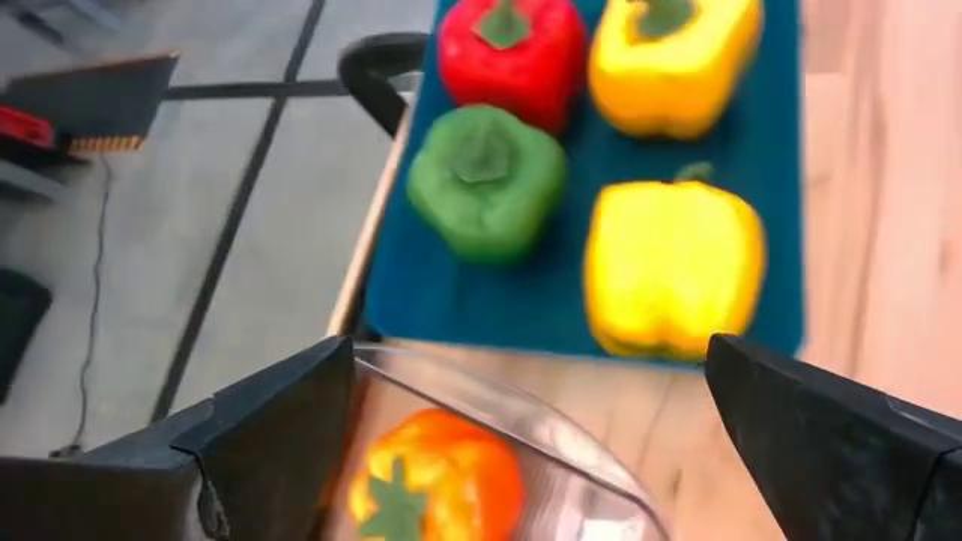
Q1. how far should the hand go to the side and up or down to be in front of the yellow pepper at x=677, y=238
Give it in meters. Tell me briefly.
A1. About 0.064 meters to the right and 0.004 meters up.

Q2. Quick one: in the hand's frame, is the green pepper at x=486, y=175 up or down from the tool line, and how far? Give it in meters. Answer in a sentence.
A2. For the arm to point straight at the green pepper at x=486, y=175, its up/down shift in the gripper frame is 0.022 meters up.

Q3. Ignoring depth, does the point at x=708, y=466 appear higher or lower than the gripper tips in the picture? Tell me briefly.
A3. In the picture, the point at x=708, y=466 appears lower than the gripper tips.

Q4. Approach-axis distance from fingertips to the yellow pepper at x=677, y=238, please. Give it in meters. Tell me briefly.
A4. About 0.087 meters, forward only.

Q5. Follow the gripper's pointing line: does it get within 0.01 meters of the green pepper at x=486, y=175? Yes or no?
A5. No.

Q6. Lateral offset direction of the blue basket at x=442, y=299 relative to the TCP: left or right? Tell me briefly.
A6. Easy: left.

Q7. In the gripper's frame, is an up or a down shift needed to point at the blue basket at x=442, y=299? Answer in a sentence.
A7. To aim directly at the blue basket at x=442, y=299, the end effector must shift, in its own frame, down.

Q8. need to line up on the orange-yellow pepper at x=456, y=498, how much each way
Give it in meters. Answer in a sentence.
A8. Correction is 0.022 meters to the left and 0.095 meters down.

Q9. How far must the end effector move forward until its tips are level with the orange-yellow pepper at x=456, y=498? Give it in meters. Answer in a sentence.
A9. That'd be 0.056 meters.

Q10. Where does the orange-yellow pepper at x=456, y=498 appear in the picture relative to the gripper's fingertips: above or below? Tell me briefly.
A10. The orange-yellow pepper at x=456, y=498 appears below the gripper's fingertips in the picture.

